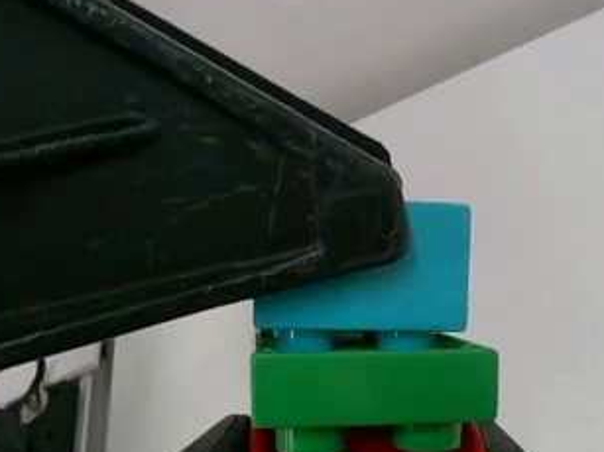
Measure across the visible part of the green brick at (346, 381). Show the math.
Actual span ~ 3.4 cm
Endpoints: (252, 383), (496, 380)
Apparent span = sqrt((496 - 252)**2 + (383 - 380)**2) = 244 px
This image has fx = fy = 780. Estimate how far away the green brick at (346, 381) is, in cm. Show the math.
Depth = focal length * actual span / apparent span = 780 * 3.4 / 244 = 10.9 cm
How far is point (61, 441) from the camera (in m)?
0.569
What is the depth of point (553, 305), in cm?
46.9
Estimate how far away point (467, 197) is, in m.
0.549
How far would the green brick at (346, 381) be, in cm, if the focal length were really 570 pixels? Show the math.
Depth = focal length * actual span / apparent span = 570 * 3.4 / 244 = 7.9 cm
